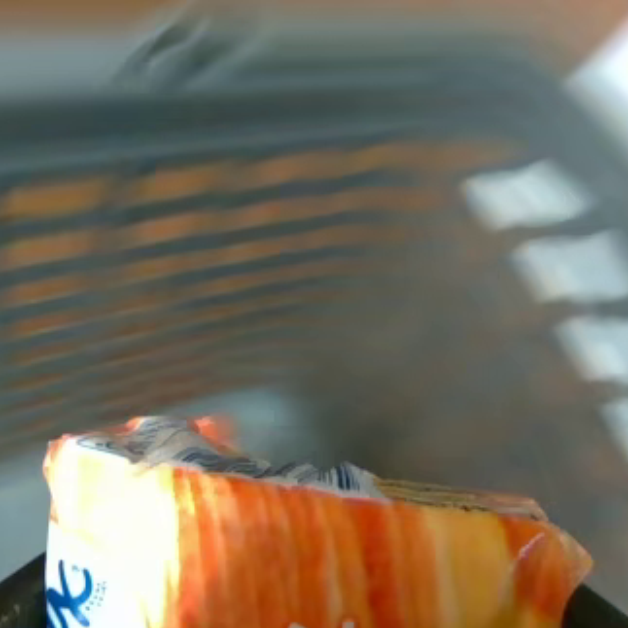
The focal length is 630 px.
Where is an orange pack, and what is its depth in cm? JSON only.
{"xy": [244, 586], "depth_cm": 6.4}
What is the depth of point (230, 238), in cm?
23.9
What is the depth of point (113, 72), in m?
0.15
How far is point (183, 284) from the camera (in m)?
0.25
